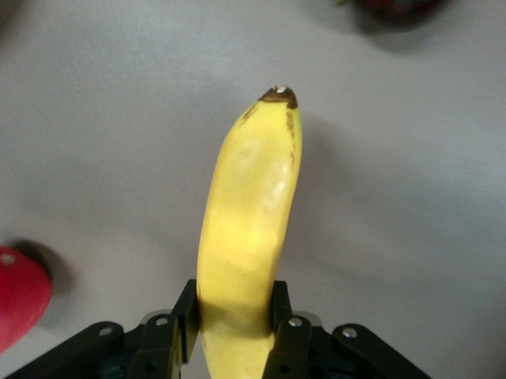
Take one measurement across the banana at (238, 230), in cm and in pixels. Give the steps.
Physical span ≈ 3.5 cm
Edges: (202, 225), (284, 237)
Span in pixels = √((284 - 202)² + (237 - 225)²) = 83 px
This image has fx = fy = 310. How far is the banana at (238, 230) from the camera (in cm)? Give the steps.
Distance = focal length · physical span / span in pixels = 310 · 3.5 / 83 = 13.1 cm
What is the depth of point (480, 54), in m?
0.168
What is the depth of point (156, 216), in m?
0.219
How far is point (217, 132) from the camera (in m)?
0.199
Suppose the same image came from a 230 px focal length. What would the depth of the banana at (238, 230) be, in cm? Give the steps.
Distance = focal length · physical span / span in pixels = 230 · 3.5 / 83 = 9.7 cm
